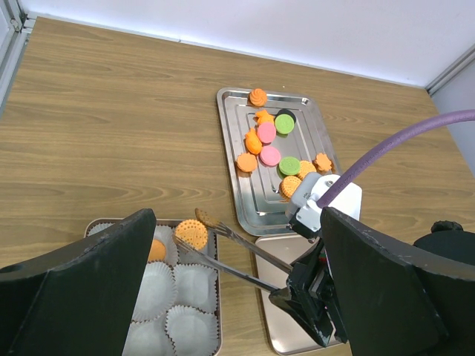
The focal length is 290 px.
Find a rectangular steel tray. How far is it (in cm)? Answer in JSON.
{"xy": [260, 203], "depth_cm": 53.6}
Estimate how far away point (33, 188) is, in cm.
43.1
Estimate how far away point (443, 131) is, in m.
0.841
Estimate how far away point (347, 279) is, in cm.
11.2
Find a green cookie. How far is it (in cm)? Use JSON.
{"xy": [289, 165], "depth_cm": 58.6}
